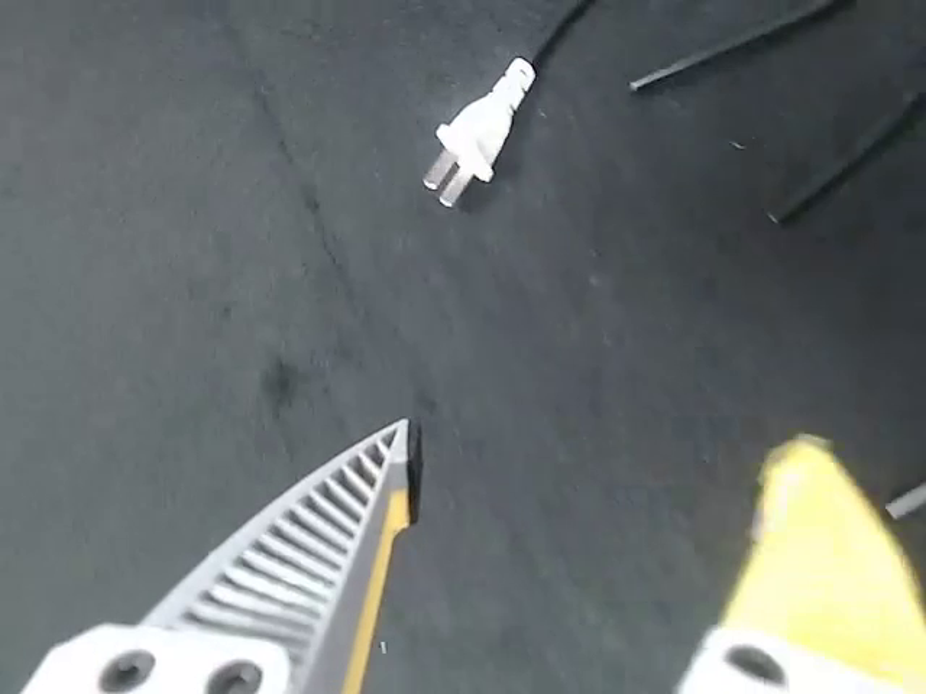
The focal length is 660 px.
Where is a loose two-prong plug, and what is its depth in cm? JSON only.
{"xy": [469, 138], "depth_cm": 21.7}
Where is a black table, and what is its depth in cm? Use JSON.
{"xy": [219, 219], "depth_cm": 26.9}
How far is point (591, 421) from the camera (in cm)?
21.8
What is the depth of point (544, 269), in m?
0.224
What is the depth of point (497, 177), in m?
0.230
